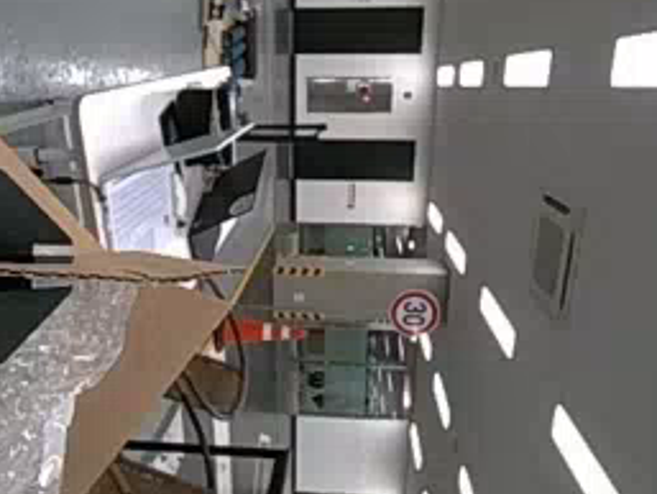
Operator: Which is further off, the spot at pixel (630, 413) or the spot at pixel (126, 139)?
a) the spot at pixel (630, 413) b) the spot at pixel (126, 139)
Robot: a
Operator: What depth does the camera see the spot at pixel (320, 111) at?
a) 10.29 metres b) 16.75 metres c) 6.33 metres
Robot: a
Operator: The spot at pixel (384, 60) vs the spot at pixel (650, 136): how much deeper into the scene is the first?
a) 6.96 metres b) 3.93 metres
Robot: a
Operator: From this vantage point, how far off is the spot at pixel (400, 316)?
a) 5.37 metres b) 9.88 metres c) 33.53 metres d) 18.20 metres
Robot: a
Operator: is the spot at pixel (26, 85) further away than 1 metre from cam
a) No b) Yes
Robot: b
